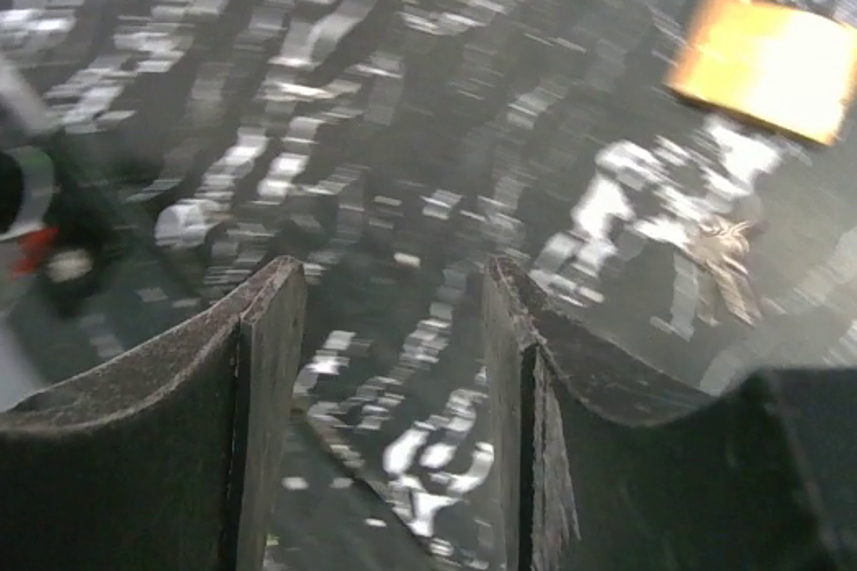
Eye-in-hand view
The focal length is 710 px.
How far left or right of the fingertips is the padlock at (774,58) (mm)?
right by 163 mm
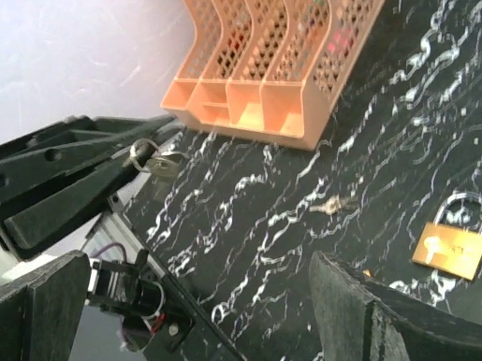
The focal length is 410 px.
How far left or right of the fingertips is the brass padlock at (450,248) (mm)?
right by 273 mm
